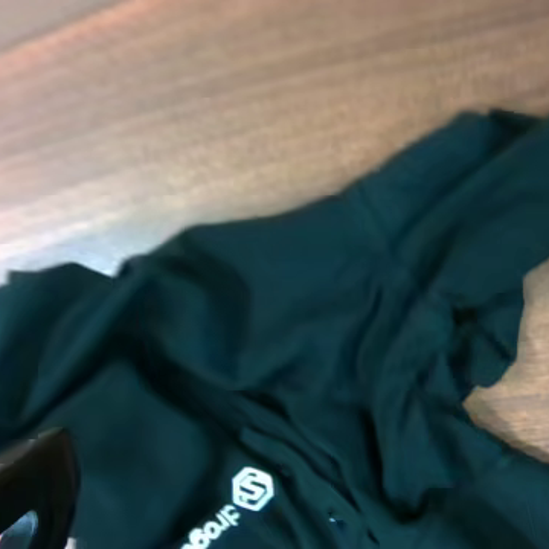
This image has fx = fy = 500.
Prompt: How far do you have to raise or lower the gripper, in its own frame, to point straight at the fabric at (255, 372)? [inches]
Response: down by 4.1 in

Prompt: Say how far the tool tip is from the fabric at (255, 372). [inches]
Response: approximately 8.0 in

